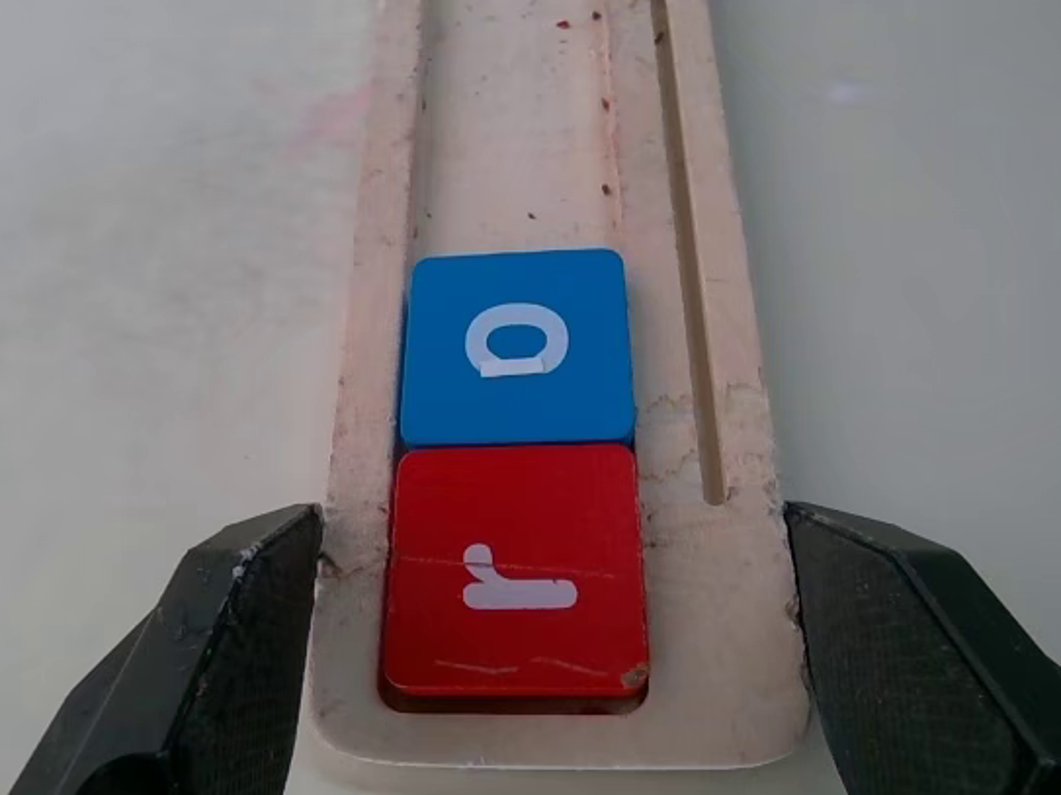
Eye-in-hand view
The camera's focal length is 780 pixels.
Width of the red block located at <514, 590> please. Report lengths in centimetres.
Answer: 3.1 centimetres
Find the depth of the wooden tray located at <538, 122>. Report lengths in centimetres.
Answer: 13.7 centimetres
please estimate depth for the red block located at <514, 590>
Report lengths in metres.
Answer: 0.095 metres
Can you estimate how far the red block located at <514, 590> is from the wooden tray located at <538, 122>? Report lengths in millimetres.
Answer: 88 millimetres
